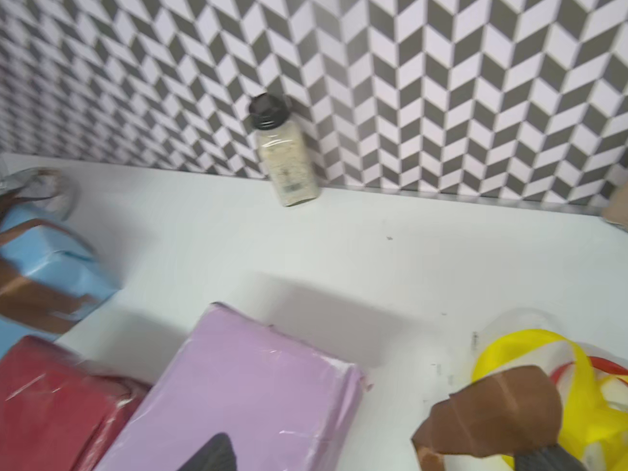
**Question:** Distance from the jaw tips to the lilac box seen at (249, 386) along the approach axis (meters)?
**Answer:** Around 0.10 meters to go.

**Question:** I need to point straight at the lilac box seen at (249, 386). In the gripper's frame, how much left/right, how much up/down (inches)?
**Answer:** You'd move 3 inches left and 3 inches down.

